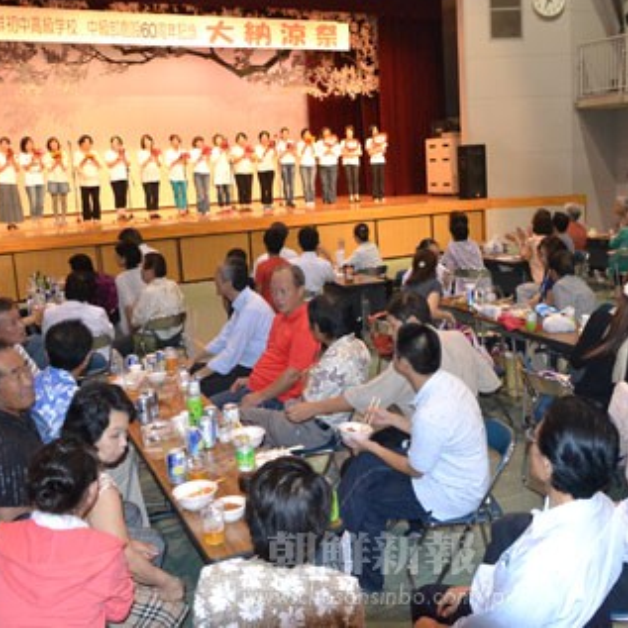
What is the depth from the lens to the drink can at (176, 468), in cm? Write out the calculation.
Edges: (175, 447), (178, 484)
Actual span parallel to the image plane: about 14.0 cm
Apparent span = sqrt((178 - 175)^2 + (484 - 447)^2) = 37 px
Focal length: about 780 px
Depth = focal length * actual span / apparent span = 780 * 14.0 / 37 = 295.1 cm
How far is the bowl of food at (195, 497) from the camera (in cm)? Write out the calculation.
Edges: (171, 495), (216, 494)
Actual span parallel to the image plane: about 15.6 cm
Apparent span = sqrt((216 - 171)^2 + (495 - 494)^2) = 45 px
Depth = focal length * actual span / apparent span = 780 * 15.6 / 45 = 270.4 cm
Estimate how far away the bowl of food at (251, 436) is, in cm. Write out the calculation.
Edges: (231, 436), (264, 436)
Actual span parallel to the image plane: about 13.7 cm
Apparent span = 264 - 231 = 33 px
Depth = focal length * actual span / apparent span = 780 * 13.7 / 33 = 323.8 cm
